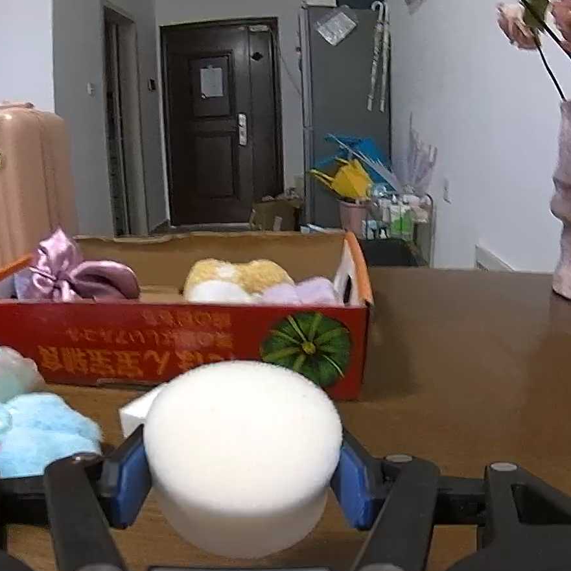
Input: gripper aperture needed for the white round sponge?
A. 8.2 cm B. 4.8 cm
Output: B
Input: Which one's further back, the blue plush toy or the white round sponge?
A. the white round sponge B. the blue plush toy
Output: B
